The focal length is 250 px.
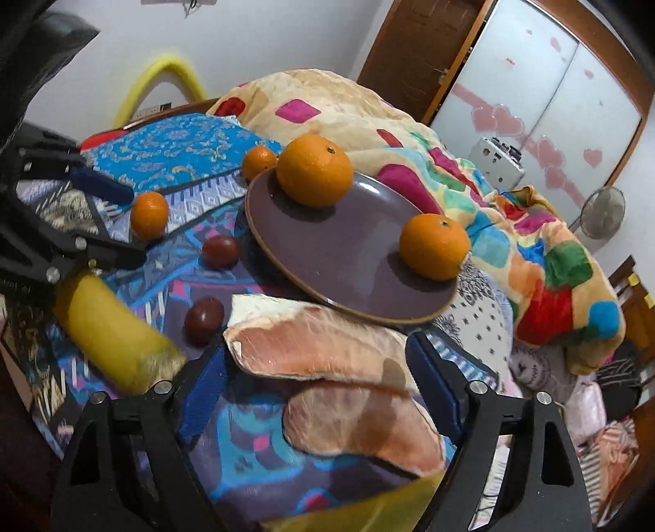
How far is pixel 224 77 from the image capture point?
1.078 m

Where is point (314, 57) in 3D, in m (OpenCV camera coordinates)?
(-0.049, -1.736, 1.517)

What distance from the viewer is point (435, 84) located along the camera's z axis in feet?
5.657

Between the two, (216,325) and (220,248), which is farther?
(220,248)

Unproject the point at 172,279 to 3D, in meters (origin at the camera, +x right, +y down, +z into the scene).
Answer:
(-0.091, 0.005, 0.139)

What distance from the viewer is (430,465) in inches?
4.01

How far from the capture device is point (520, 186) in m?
1.387

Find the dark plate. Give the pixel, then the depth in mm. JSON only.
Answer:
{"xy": [348, 266], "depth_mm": 190}

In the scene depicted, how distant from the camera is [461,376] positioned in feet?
0.238

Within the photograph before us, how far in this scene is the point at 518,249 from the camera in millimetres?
446

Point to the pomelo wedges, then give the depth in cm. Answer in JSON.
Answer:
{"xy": [328, 348], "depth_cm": 11.6}

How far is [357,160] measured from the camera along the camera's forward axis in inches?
16.52

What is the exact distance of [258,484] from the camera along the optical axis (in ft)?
0.277

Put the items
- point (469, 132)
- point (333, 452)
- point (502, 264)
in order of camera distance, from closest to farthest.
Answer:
point (333, 452) < point (502, 264) < point (469, 132)

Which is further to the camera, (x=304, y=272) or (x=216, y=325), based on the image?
(x=304, y=272)

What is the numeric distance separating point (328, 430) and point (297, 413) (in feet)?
0.057

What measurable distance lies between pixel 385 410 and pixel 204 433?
0.290 feet

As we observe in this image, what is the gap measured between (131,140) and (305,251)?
274 millimetres

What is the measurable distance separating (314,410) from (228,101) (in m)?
0.744
